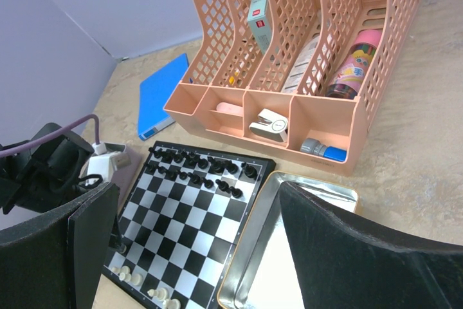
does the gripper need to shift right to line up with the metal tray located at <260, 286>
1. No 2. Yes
2
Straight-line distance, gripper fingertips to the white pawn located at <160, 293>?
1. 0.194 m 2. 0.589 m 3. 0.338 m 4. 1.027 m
3
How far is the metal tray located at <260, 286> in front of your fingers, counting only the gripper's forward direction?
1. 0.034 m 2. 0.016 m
2
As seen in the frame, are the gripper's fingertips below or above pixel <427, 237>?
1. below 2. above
2
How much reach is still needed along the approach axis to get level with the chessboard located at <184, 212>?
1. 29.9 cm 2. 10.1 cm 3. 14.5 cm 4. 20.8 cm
3
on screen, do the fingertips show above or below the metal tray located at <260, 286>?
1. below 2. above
2
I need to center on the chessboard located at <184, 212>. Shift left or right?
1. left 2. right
1
